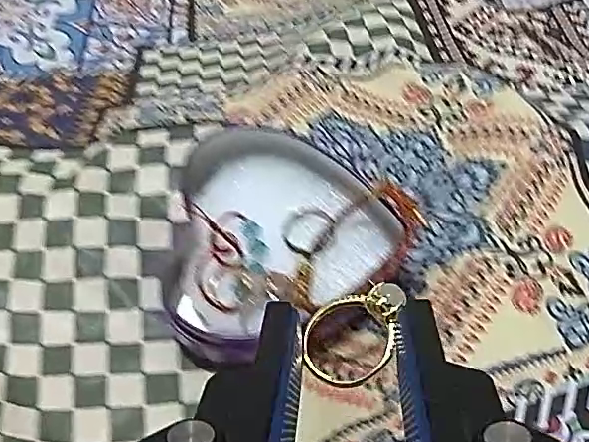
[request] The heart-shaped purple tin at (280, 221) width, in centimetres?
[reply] 9.4
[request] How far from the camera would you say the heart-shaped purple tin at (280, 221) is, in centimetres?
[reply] 25.8
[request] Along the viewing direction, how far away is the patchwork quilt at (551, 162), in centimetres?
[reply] 29.0
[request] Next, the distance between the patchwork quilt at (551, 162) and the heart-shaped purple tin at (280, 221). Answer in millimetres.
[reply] 134
